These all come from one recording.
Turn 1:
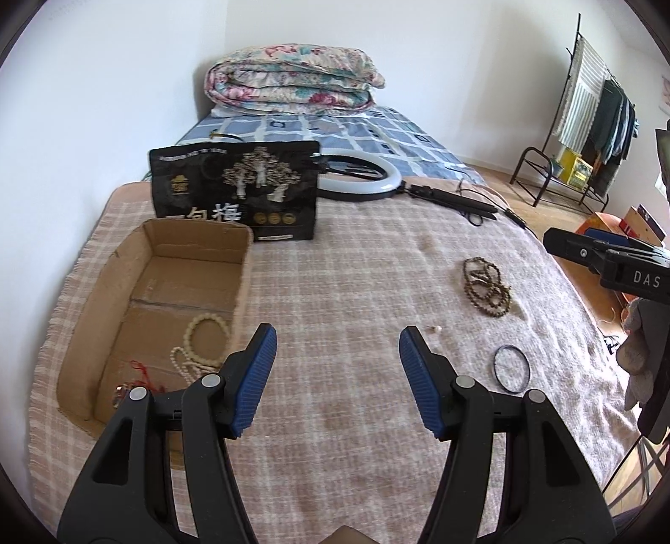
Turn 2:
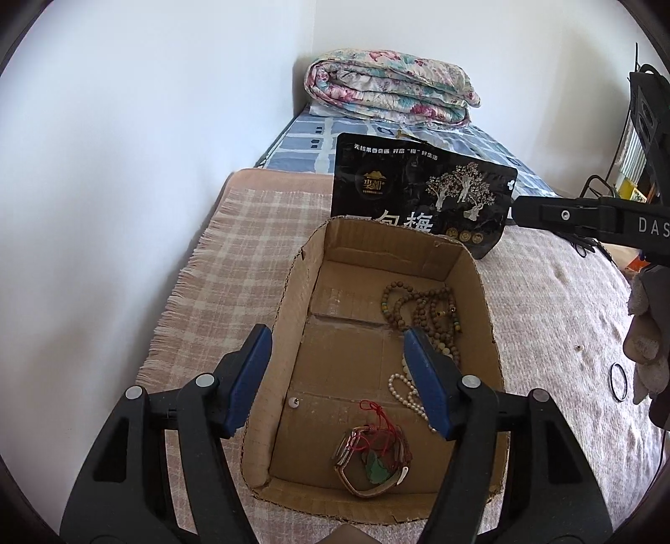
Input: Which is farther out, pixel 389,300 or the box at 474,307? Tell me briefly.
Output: The more distant is pixel 389,300.
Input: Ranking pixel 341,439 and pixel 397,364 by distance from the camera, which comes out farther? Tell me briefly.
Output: I'd go with pixel 397,364.
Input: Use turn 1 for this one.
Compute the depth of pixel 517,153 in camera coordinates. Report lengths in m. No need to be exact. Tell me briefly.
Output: Depth: 1.68 m.
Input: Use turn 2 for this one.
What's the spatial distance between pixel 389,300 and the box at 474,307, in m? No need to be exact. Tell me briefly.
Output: That's roughly 0.09 m.
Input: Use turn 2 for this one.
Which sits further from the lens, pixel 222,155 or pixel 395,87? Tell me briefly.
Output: The more distant is pixel 395,87.
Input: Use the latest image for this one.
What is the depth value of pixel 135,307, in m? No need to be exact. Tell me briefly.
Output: Approximately 0.21 m.
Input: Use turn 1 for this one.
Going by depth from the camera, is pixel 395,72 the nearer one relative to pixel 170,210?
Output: no
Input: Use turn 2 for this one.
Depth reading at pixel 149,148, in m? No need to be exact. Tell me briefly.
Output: Depth: 0.21 m.
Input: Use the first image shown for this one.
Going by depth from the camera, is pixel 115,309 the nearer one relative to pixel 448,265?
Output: yes
